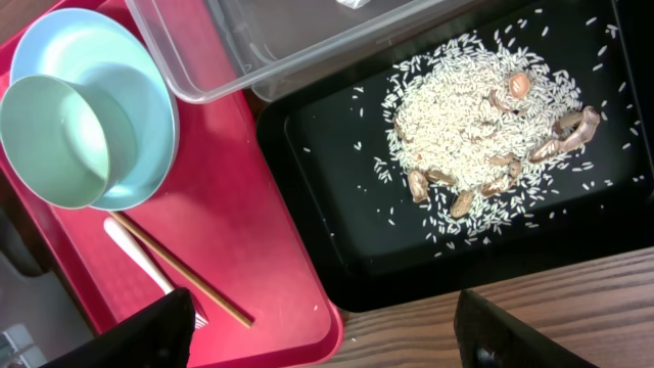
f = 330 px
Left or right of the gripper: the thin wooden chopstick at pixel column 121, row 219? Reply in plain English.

For alignment with the thin wooden chopstick at pixel column 121, row 219, the direction of travel is left.

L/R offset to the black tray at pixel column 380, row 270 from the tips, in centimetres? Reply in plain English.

For the fingers to line up with the black tray at pixel column 380, row 270, the hand should shift 5.1 cm right.

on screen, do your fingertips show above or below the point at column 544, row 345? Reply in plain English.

In the image, the fingertips are above the point at column 544, row 345.

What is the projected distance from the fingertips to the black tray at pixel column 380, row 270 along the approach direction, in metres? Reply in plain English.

Looking down the gripper's axis, the fingertips are behind the black tray at pixel column 380, row 270 by 0.172 m.

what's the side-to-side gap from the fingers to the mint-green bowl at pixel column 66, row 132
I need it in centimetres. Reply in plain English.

To be in line with the mint-green bowl at pixel column 66, row 132, the fingertips should slide 26.5 cm left.

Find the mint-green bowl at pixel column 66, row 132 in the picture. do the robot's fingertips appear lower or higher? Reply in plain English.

In the picture, the robot's fingertips appear lower than the mint-green bowl at pixel column 66, row 132.

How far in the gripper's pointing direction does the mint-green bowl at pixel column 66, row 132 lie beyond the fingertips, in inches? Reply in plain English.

The approach depth from the fingertips to the mint-green bowl at pixel column 66, row 132 is about 10.0 in.

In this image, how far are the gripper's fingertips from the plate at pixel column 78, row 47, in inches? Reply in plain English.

The plate at pixel column 78, row 47 sits 13.7 in from the gripper's fingertips.

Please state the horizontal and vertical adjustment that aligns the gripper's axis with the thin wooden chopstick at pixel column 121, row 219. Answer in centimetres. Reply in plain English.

To line the gripper up with the thin wooden chopstick at pixel column 121, row 219 in its own frame, it should move 21.7 cm left and 10.9 cm down.

